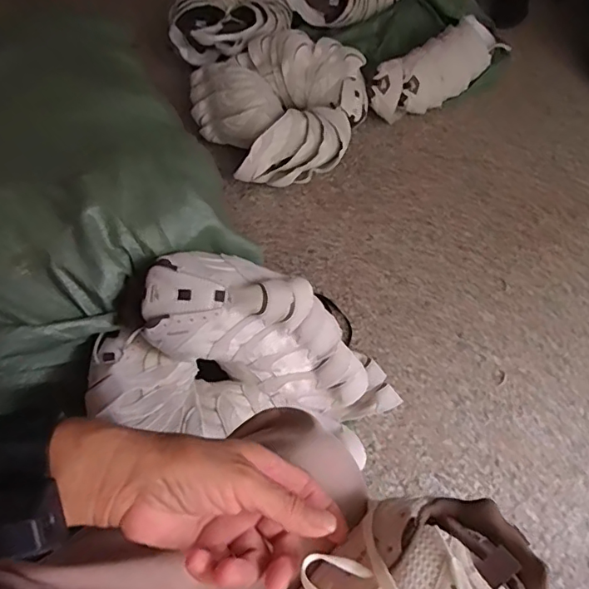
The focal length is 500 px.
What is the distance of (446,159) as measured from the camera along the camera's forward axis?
1.20 m

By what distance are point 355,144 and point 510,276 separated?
0.48 metres

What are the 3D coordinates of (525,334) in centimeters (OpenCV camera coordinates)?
(42.7, 7.3, 92.9)

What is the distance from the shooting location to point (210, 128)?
111.8cm

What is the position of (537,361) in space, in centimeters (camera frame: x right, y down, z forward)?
(43.3, 11.9, 89.6)

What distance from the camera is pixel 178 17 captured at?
127.3cm

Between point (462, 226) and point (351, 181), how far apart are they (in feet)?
0.86

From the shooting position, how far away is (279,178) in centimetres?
108.1

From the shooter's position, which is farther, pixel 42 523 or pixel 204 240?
pixel 204 240

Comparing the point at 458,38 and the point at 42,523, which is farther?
the point at 458,38

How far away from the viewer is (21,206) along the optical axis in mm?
656

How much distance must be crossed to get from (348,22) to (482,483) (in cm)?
125.6

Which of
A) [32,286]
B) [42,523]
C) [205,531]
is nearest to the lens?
[42,523]

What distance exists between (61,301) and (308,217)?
55.4 cm

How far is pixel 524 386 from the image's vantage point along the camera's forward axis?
86.4 cm

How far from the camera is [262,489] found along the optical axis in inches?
11.20

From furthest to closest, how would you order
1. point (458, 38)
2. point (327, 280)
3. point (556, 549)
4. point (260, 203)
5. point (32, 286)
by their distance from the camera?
point (458, 38) > point (260, 203) > point (327, 280) > point (556, 549) > point (32, 286)

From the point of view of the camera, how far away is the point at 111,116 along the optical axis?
0.76m

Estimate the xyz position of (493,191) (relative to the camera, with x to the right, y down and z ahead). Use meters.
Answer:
(0.450, -0.232, 1.135)

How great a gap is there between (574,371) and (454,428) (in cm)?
25.3

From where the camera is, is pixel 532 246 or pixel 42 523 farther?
pixel 532 246

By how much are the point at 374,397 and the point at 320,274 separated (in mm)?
288

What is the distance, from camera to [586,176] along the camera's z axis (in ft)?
3.86
